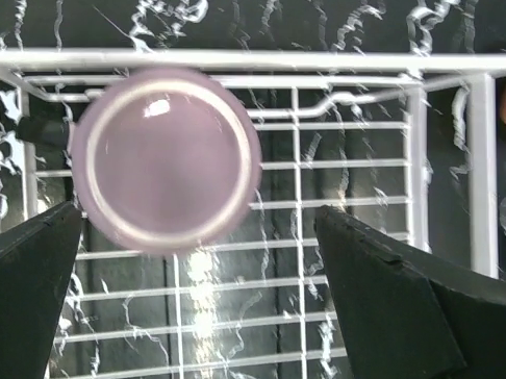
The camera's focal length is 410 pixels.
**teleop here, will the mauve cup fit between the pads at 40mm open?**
Nope.

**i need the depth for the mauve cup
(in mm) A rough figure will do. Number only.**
173

